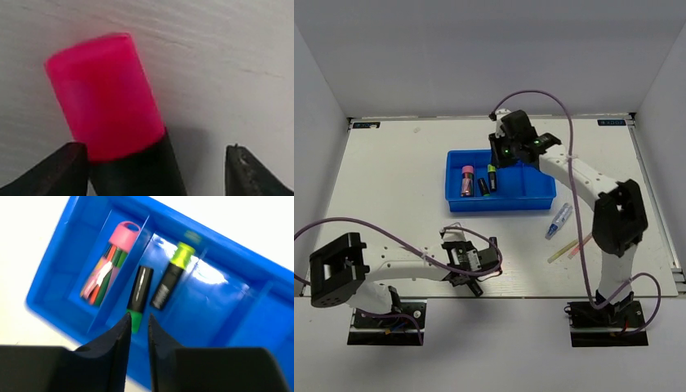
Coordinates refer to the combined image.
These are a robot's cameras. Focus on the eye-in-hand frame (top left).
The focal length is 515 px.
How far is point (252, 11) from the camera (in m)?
0.155
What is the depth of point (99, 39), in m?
0.148
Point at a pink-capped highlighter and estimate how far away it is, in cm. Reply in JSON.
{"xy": [106, 97], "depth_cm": 14.4}
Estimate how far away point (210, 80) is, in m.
0.162
